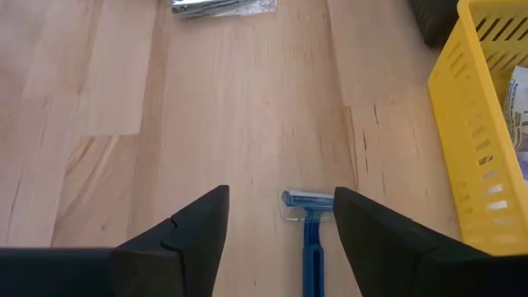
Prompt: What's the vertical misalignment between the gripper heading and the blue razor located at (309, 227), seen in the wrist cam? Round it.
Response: Down: 4 centimetres.

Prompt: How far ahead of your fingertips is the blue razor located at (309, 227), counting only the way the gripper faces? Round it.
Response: 3 centimetres.

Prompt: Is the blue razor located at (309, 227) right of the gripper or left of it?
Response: Right.

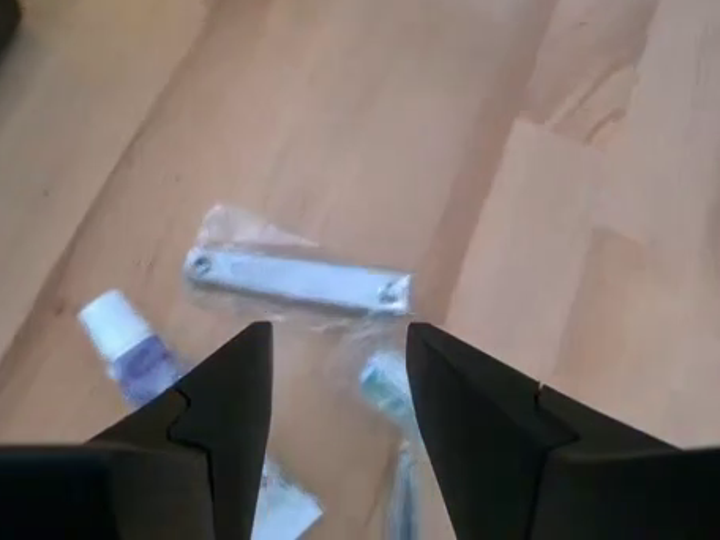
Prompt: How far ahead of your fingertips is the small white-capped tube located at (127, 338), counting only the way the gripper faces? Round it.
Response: 5 centimetres.

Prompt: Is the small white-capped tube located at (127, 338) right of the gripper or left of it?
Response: Left.

